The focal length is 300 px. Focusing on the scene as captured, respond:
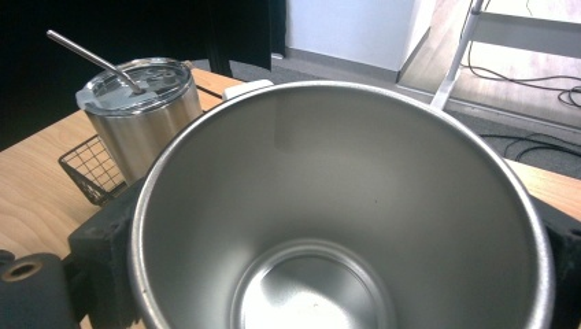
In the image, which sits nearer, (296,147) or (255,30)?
(296,147)

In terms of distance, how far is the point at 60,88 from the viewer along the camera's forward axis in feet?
2.969

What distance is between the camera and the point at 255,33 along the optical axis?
1.423 m

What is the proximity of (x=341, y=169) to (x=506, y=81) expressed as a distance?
7.244ft

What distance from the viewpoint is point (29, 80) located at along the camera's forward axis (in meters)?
0.831

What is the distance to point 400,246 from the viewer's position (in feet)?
0.326

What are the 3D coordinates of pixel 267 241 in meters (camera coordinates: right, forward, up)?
(-0.008, 0.113, -0.030)

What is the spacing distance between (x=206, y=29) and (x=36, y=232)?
4.347 feet

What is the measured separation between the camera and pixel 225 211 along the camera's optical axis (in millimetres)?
96

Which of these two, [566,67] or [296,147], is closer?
[296,147]

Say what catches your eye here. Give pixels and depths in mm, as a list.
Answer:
- lidded steel tumbler [141,108]: 216 mm
- open steel cup [343,206]: 110 mm

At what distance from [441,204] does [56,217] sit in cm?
42.0

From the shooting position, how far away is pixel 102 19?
99.2 centimetres

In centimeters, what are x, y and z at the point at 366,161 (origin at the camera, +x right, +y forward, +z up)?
(2.5, 9.9, 0.1)

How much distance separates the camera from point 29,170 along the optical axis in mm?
411

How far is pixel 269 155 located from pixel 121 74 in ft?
0.633

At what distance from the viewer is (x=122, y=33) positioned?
3.518 feet

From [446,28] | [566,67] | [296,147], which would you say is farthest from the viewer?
[446,28]
